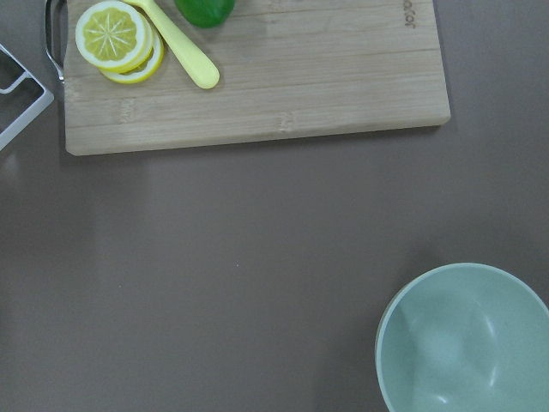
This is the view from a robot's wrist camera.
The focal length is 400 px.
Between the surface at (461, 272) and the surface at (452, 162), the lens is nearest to the surface at (461, 272).
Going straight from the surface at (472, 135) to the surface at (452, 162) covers 0.032 metres.
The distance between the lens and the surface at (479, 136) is 0.357 metres.
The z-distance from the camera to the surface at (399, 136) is 0.356 metres.
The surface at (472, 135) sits 0.357 metres from the camera.
